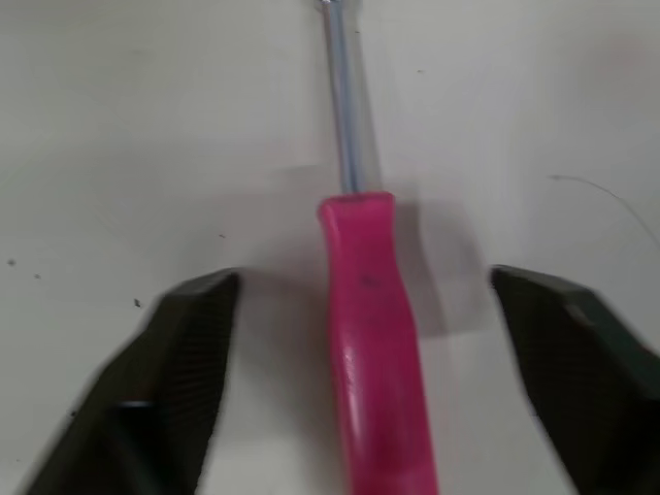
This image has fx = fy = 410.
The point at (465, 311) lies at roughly 10 centimeters from the camera.
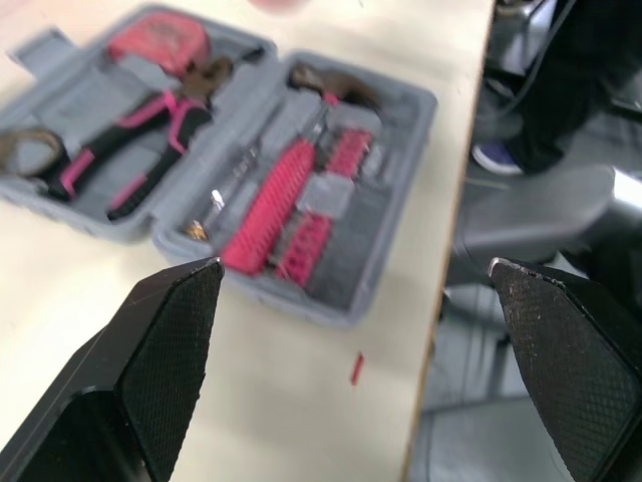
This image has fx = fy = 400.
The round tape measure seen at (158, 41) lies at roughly 29 centimeters from the camera.
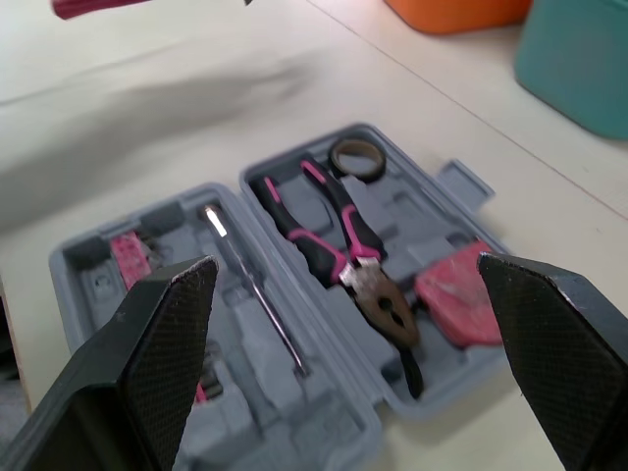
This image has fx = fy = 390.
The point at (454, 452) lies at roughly 19 centimeters from the camera.
